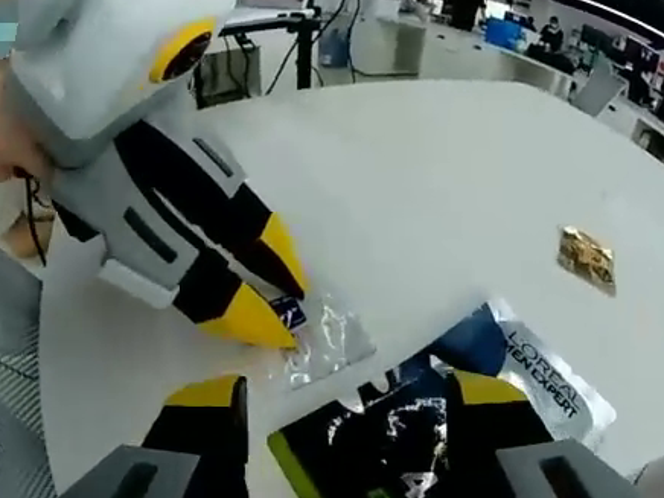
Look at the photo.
depth of the point at x=178, y=276
Answer:
11.5 centimeters.
Measure the black sachet at x=389, y=480 to the point at x=457, y=300, straight line.
Answer:
11.7 centimeters.
Can you tell how far the black sachet at x=389, y=480 is from the camera?
Answer:
11.1 centimeters.
how far apart the point at x=105, y=178 and the point at x=439, y=463
Answer:
17.9 centimeters.
